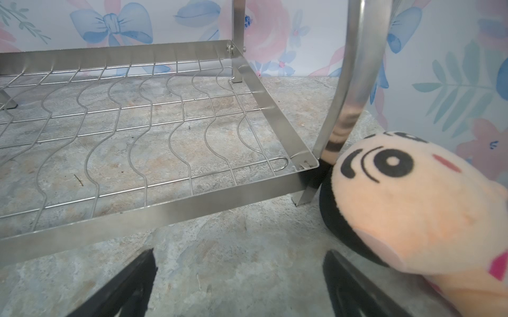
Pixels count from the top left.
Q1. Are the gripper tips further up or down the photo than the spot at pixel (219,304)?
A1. Up.

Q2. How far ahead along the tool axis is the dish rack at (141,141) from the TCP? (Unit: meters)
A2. 0.170 meters.

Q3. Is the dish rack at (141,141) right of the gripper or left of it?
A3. Left.

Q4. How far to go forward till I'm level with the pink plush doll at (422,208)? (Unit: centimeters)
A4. 1.7 centimeters.

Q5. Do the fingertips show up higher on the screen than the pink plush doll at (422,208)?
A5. No.

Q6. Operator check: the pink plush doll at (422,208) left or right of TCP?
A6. Right.

